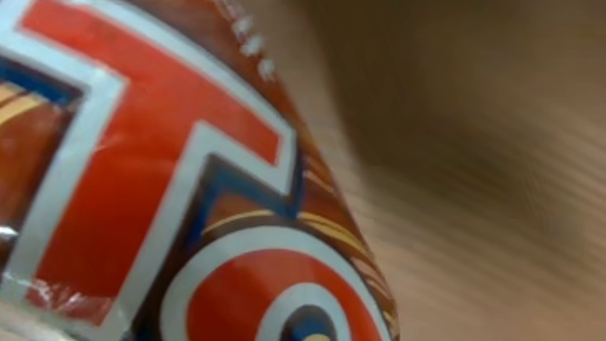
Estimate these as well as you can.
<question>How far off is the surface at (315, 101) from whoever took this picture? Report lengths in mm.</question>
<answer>150</answer>
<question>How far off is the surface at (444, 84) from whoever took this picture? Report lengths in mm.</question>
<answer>151</answer>
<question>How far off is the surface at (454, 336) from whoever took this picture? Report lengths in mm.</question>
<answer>175</answer>
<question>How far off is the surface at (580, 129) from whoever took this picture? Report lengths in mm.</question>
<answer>157</answer>
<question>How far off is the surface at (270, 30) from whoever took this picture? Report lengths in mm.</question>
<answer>144</answer>
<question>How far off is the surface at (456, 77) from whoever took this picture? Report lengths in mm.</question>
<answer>150</answer>
